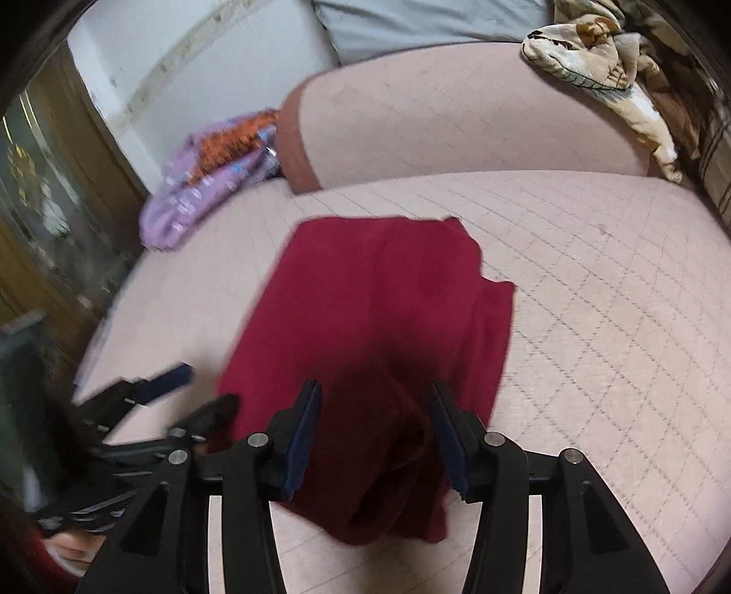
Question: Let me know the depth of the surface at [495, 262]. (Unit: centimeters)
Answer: 24.1 cm

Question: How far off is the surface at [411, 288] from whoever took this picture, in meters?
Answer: 0.172 m

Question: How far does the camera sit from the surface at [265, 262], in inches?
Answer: 14.2 in

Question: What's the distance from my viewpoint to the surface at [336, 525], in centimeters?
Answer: 11.4 cm

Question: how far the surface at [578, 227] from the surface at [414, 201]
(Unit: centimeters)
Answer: 20.7 cm

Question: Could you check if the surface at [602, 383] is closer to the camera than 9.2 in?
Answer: yes

